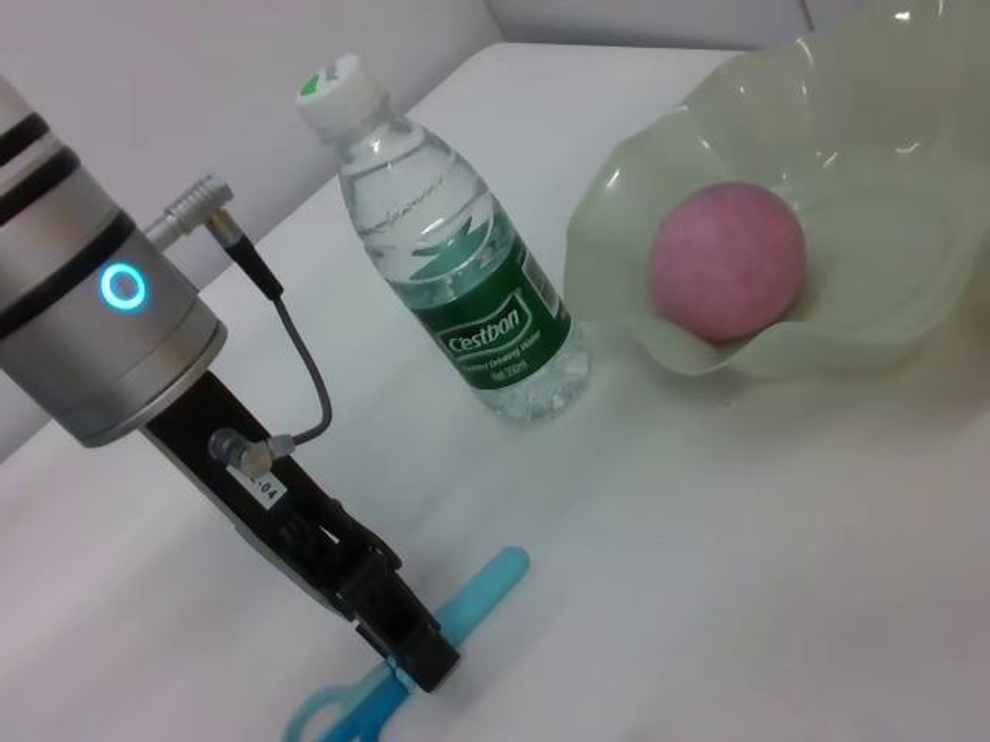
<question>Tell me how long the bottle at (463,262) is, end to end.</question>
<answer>Around 7.0 inches, longest side.</answer>
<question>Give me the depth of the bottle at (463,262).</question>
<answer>Maybe 15.0 inches.</answer>
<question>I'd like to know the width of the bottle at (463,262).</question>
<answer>Around 2.3 inches across.</answer>
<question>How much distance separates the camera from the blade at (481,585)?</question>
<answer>Depth: 14.9 inches.</answer>
